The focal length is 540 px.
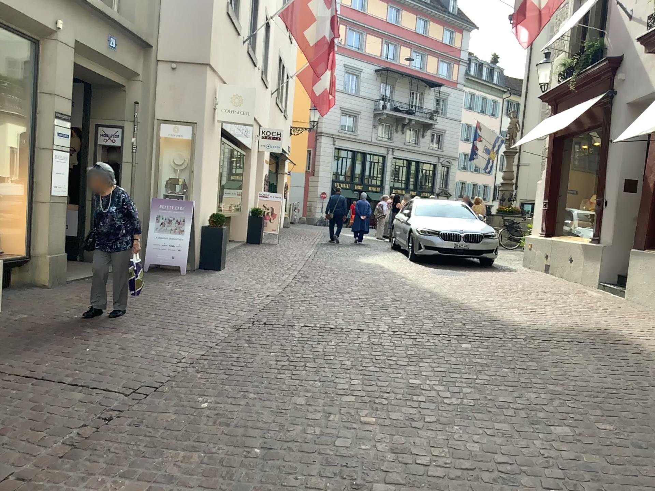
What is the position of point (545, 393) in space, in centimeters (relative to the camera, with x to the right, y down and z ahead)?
(151, 100, 368)

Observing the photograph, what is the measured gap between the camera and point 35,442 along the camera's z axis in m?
2.79

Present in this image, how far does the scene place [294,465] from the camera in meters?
2.63

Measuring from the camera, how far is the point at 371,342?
193 inches

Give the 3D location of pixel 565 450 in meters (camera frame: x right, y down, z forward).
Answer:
(1.28, 1.08, 2.87)

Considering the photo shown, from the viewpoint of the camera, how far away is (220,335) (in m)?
5.00

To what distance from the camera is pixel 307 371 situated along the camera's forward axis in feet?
13.4

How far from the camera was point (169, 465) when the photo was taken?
2.62m

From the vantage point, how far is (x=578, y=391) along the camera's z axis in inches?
147

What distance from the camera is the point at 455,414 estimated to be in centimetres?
331

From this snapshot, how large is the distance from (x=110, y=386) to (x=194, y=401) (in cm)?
64

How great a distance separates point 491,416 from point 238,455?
155 cm

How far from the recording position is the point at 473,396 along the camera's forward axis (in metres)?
3.62

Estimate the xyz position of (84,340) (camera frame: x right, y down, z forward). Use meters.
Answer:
(-1.96, 0.78, 4.50)
